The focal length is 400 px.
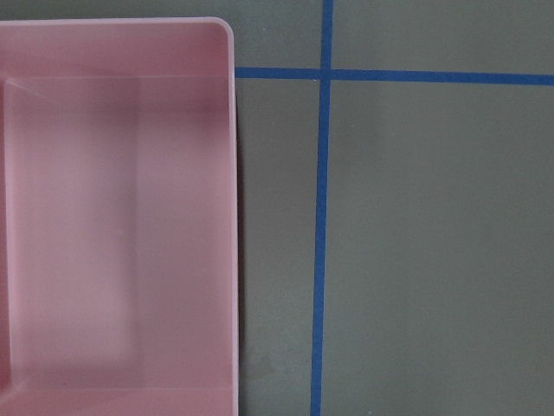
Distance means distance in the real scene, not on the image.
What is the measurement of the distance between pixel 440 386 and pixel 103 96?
17.05 inches

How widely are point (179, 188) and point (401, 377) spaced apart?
285 mm

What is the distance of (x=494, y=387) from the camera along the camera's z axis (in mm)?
394

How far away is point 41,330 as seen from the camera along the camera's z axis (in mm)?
391

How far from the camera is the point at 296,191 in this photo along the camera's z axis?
38.9cm

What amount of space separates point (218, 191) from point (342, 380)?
221 mm

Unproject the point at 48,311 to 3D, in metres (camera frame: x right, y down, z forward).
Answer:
(-0.224, 0.102, 0.390)

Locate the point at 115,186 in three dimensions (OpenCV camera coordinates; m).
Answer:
(-0.157, -0.019, 0.387)

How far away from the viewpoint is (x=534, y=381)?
0.39 meters

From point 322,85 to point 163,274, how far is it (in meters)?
0.24

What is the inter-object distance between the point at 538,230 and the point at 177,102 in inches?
14.68

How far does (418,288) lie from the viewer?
0.39 metres

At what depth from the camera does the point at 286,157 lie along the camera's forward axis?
0.39 metres

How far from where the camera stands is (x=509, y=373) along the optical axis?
1.291 ft

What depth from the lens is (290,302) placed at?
1.287ft

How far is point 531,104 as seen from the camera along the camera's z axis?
38.7 centimetres

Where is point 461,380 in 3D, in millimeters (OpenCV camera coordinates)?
(181, 171, 394)

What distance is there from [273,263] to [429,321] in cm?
16.3
